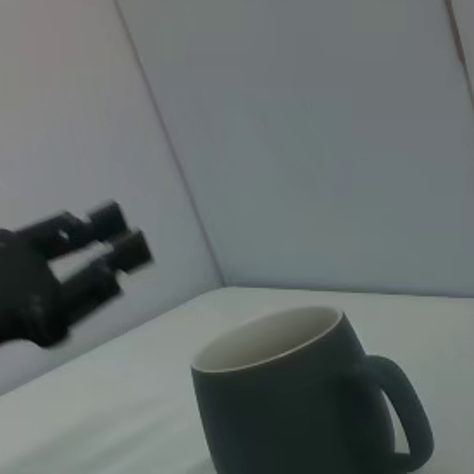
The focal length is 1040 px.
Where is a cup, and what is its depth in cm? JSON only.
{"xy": [295, 421], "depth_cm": 50.1}
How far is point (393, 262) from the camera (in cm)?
80.5
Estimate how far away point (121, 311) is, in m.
0.987
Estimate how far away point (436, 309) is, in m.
0.762
